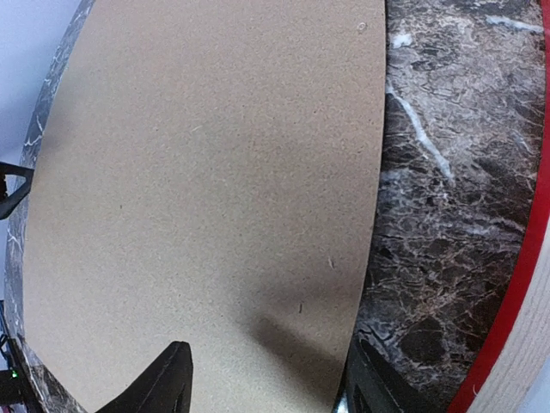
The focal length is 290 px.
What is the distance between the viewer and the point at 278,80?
120mm

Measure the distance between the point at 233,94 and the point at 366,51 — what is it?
6.3cm

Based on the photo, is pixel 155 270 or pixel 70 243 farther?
pixel 70 243

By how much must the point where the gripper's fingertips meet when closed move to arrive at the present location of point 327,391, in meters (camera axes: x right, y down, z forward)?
(0.022, 0.018, 0.001)

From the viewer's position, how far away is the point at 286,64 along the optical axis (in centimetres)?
12.0

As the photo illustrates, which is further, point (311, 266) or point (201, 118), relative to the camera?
point (201, 118)

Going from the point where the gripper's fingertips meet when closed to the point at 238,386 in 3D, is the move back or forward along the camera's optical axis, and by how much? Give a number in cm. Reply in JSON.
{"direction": "forward", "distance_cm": 1.8}

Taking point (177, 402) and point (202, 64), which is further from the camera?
point (202, 64)

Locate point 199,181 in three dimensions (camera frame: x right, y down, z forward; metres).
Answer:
(-0.031, -0.012, 0.134)

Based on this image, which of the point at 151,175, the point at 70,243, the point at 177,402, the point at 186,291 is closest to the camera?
the point at 177,402

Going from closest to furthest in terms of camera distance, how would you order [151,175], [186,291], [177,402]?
[177,402], [186,291], [151,175]

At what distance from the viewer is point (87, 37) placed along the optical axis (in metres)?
0.245

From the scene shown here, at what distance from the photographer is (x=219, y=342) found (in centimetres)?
11.8

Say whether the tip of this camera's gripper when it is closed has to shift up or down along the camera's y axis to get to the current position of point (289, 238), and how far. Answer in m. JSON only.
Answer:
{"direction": "up", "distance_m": 0.040}

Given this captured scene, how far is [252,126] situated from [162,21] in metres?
0.131

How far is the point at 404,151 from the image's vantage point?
9.6cm

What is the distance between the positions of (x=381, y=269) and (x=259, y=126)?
0.075 metres

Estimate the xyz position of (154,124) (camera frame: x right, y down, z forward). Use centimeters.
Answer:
(-6.5, -4.8, 15.7)

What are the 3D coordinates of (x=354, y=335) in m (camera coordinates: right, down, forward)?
(0.031, 0.046, 0.097)

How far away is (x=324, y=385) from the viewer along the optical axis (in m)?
0.096

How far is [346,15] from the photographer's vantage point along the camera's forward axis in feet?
0.360

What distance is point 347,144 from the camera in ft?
0.343

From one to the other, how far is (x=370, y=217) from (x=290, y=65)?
0.073 m

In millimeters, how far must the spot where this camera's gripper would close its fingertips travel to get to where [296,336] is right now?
15

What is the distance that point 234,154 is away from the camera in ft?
0.414

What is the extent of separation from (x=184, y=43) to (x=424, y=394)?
8.37 inches

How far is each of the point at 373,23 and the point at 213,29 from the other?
0.090 meters
